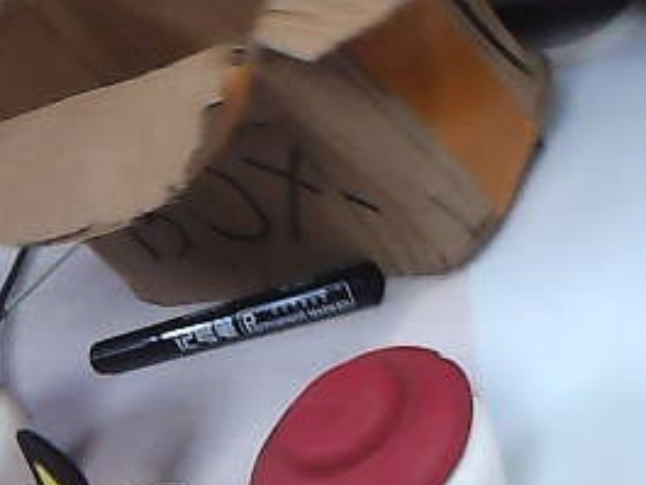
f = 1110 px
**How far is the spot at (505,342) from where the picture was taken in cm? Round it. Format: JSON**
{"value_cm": 40}

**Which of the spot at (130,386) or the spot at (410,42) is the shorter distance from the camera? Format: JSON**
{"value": "spot at (410,42)"}

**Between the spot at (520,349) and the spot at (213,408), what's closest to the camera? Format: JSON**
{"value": "spot at (520,349)"}

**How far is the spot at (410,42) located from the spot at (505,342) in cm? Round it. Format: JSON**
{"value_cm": 12}

